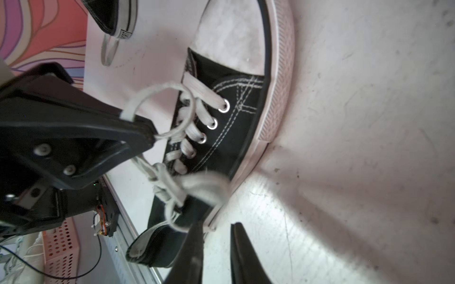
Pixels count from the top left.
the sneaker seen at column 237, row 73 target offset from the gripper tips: right: 1.0 cm / up: 7.9 cm / forward: 4.7 cm
